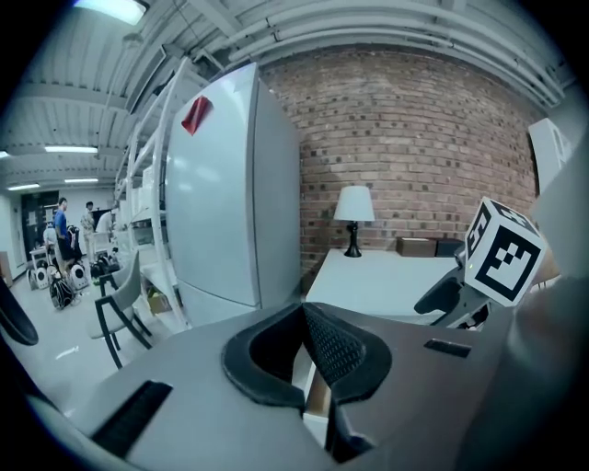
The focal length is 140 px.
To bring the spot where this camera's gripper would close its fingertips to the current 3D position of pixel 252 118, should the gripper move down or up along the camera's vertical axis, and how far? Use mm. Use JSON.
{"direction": "up", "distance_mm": 406}

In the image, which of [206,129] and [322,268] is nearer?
[206,129]

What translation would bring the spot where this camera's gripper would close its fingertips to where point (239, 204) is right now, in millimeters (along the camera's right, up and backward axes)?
(-168, 138, -249)

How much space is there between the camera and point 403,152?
0.645m

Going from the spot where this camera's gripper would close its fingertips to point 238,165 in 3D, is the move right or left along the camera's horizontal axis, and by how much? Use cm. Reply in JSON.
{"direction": "left", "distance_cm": 17.1}

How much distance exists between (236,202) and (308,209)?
59.6 centimetres

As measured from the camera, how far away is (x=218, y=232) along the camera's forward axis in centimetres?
39.6

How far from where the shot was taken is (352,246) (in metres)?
0.709

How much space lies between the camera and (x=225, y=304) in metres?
0.435

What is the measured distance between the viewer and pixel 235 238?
381 millimetres

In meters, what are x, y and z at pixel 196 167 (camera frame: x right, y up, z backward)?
(-0.350, 0.234, -0.389)

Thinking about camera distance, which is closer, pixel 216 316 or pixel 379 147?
pixel 216 316

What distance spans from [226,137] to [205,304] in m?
0.627

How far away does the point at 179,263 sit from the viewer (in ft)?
1.664

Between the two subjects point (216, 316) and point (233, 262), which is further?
point (216, 316)

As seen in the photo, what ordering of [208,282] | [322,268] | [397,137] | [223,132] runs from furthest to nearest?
[397,137], [322,268], [208,282], [223,132]

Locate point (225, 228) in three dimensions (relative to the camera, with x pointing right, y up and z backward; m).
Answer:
(-0.218, 0.021, -0.387)

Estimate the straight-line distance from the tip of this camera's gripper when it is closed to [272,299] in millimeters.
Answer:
490

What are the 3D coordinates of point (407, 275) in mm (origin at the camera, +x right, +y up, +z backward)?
(424, -156, -448)

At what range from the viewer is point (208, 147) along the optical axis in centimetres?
36.1

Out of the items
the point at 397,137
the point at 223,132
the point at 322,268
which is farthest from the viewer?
the point at 397,137

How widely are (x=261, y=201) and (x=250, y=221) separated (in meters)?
0.092

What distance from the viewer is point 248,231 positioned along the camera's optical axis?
382mm

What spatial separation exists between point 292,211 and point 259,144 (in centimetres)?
37.7

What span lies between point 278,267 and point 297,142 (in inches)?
28.81

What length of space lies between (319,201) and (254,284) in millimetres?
653

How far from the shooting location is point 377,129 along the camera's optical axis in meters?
0.667
